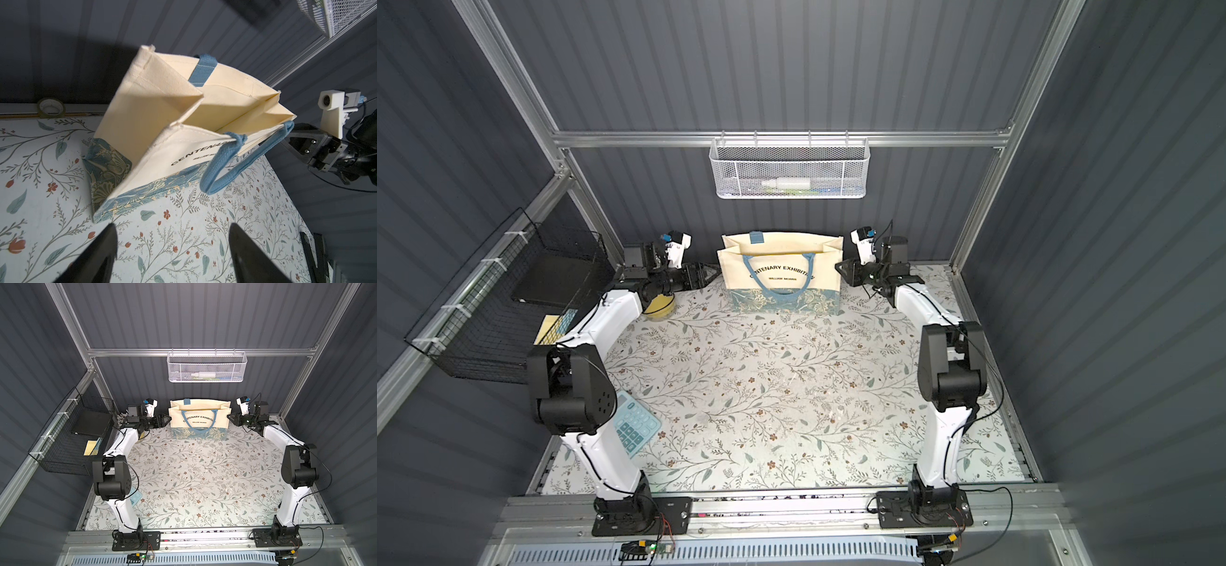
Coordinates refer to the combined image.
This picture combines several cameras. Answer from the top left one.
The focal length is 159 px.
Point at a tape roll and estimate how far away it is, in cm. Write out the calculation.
Position in the image: (51, 108)
Opposite edges: (51, 98), (51, 118)
Size in the image = 118 - 98 = 20 px
Real size ≈ 4.0 cm
Distance from the camera = focal length × real size / size in the image = 159 × 4.0 / 20 = 31.8 cm
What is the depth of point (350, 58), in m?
0.554
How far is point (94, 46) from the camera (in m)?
0.264
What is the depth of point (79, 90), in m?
0.327
